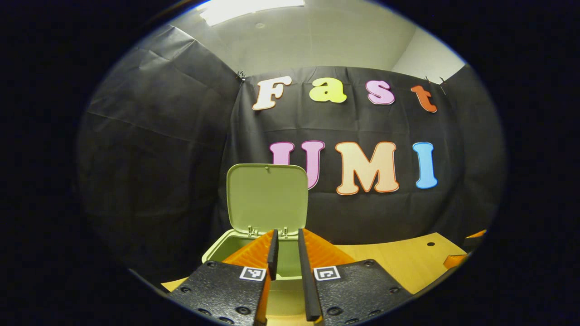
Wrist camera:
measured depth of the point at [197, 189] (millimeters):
637
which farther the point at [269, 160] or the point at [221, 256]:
point at [269, 160]
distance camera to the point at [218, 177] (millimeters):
819
